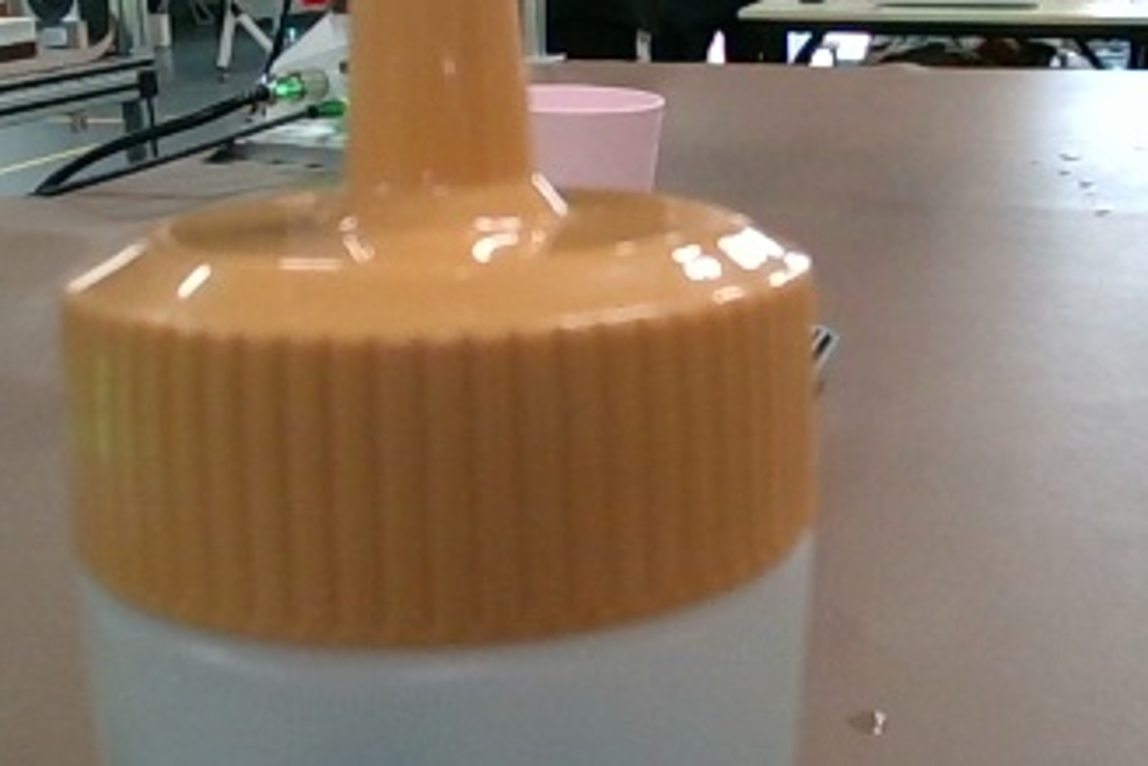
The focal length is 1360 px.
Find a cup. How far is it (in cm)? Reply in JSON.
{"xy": [600, 138], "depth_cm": 49.5}
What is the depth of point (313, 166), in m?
1.04
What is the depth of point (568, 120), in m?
0.49
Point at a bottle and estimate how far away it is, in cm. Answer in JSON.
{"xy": [442, 435], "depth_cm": 7.3}
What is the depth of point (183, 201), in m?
0.91
